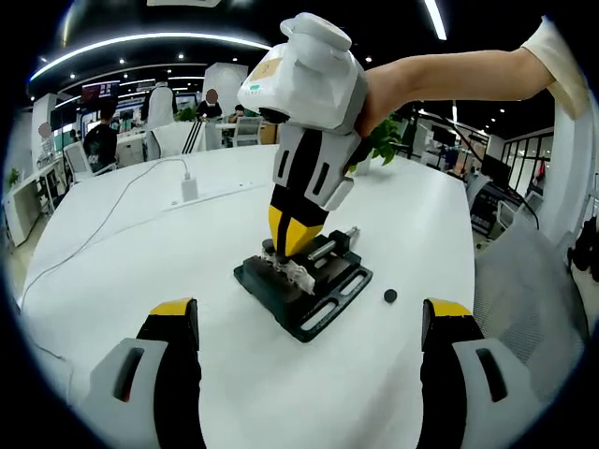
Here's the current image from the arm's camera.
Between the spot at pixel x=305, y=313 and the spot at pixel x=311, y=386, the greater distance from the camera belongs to the spot at pixel x=305, y=313.
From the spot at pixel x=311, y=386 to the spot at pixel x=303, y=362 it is 1.1 inches.
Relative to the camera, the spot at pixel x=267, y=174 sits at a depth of 25.3 inches.
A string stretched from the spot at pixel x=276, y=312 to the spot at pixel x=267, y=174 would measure 20.6 inches.
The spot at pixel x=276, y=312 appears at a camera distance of 7.5 inches.
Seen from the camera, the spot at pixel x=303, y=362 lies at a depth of 6.1 inches.
